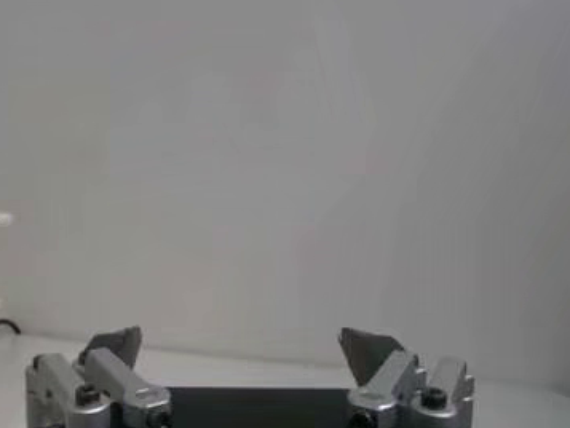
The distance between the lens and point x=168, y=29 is 589 mm.
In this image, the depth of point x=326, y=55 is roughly 575 mm.
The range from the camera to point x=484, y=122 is 571 mm.
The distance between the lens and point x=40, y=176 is 627 mm.
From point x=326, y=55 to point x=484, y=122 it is 178 mm.
